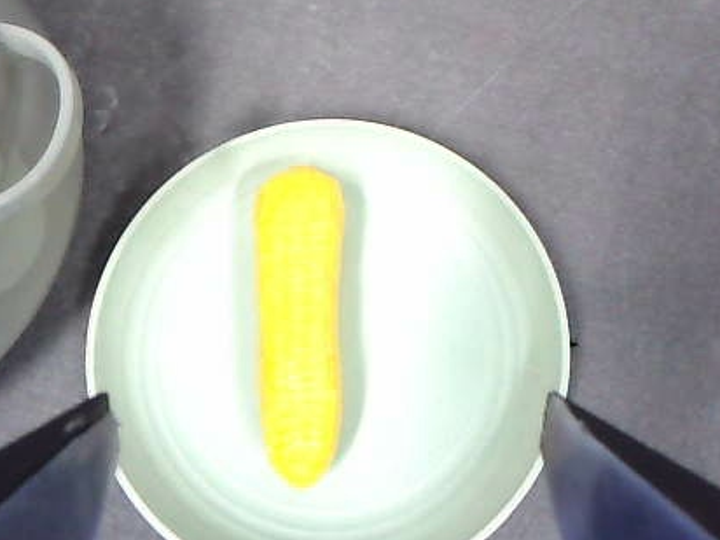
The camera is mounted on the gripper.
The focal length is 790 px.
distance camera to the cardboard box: no cardboard box in view
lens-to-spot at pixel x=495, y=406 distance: 0.34 m
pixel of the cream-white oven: not found
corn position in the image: x=297, y=327
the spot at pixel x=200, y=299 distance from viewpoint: 0.35 m
